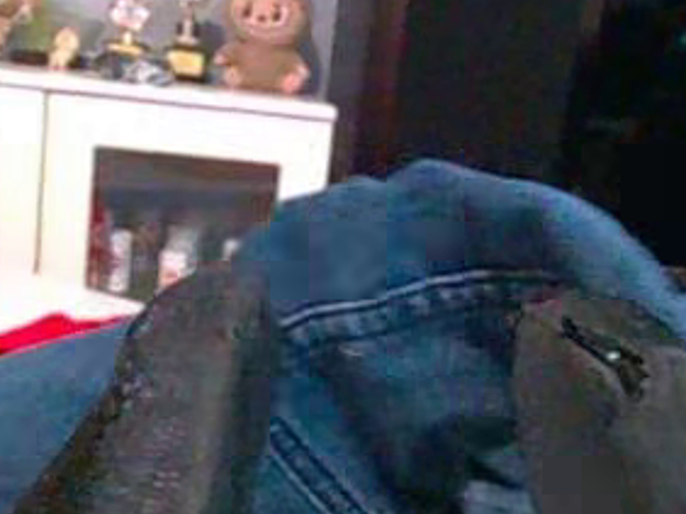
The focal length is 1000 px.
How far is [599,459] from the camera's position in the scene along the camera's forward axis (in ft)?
0.243

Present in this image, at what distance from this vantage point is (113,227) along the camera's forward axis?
1.337 metres

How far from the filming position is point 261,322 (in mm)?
83

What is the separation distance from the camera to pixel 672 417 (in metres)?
0.071

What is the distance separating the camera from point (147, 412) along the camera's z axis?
69mm

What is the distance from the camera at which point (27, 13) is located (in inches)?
59.06

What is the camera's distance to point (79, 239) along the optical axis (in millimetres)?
1278
